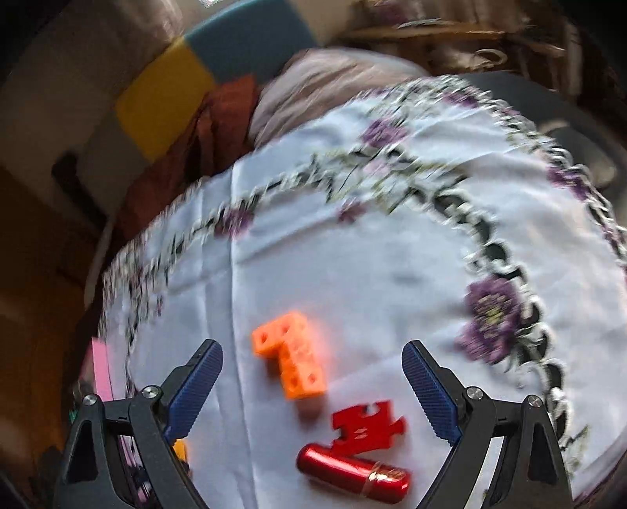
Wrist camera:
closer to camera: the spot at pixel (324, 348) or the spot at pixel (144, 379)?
The spot at pixel (324, 348)
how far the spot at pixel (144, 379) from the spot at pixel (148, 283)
Approximately 5.8 in
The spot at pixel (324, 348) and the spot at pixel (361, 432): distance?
Approximately 2.7 in
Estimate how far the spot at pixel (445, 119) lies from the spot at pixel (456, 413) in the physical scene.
Approximately 12.1 in
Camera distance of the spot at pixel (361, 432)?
Approximately 4.6 in
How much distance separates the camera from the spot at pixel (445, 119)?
Approximately 8.5 in
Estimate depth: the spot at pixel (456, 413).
Approximately 2.3 in
